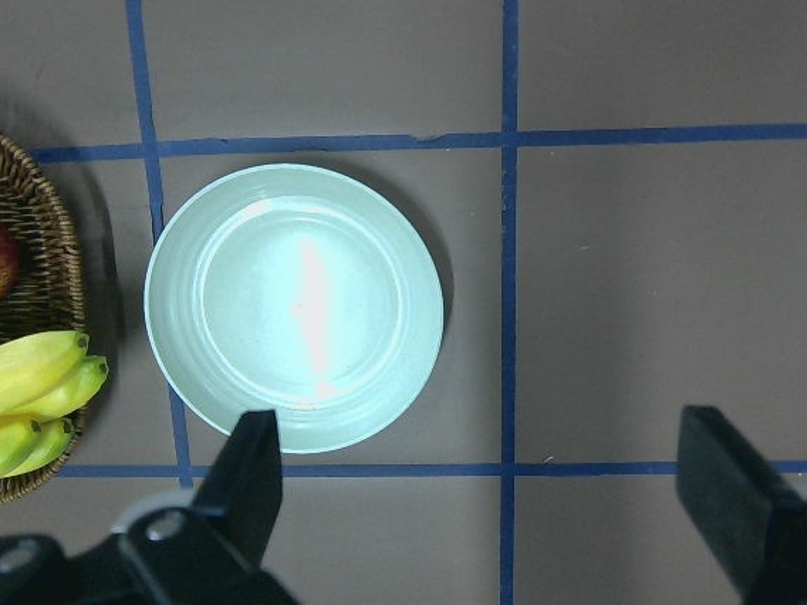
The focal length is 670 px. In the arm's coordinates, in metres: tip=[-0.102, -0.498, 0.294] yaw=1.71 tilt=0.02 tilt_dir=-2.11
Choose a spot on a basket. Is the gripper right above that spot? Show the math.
Basket: at (50, 229)
Going straight down, the gripper lands at: (464, 234)
Gap right in the image ≈ -0.278 m
Gap up in the image ≈ 0.008 m
Image right, in the arm's axes = (cos(yaw), sin(yaw)) = (cos(1.71), sin(1.71)) = (-0.139, 0.990)
Image up, in the arm's axes = (-sin(yaw), cos(yaw)) = (-0.990, -0.139)
Move = gap right * image right + gap up * image up = -0.278 * (-0.139, 0.990) + 0.008 * (-0.990, -0.139) = (0.031, -0.276) m
New position = tip + move = (-0.102, -0.498) + (0.031, -0.276) = (-0.071, -0.774) m
Distance to move = sqrt(0.031^2 + (-0.276)^2) = 0.278 m
Lined up (within 0.02 m)? 0.278 >= 0.02, so no
